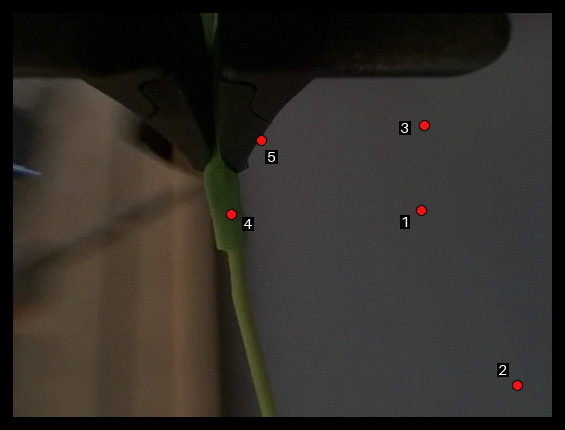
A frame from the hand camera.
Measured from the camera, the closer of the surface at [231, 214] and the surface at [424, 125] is the surface at [231, 214].
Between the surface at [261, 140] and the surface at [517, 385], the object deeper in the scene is the surface at [261, 140].
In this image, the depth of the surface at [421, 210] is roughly 194 millimetres.
